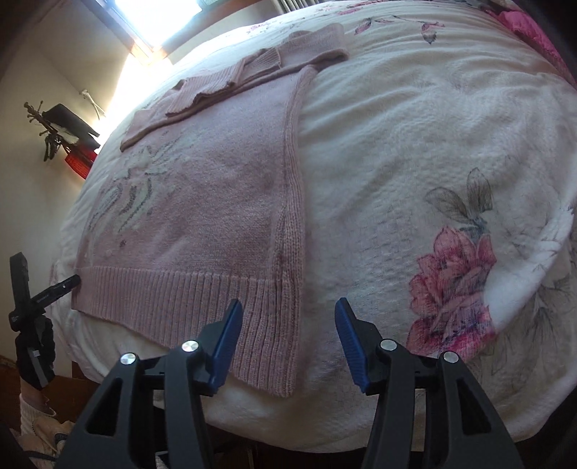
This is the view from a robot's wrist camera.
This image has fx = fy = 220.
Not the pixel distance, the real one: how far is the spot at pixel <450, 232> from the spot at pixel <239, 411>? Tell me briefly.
Roughly 182 mm.
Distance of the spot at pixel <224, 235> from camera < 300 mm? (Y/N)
Y
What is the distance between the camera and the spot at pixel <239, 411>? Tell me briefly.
Somewhere near 124 mm.
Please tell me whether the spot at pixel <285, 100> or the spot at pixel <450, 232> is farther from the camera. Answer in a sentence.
The spot at pixel <285, 100> is deeper.
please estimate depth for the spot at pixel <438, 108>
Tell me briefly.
Close to 124 mm.
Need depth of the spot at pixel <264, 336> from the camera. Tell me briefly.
Looks like 130 mm.
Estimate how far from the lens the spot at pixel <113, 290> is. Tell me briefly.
Depth: 208 mm.
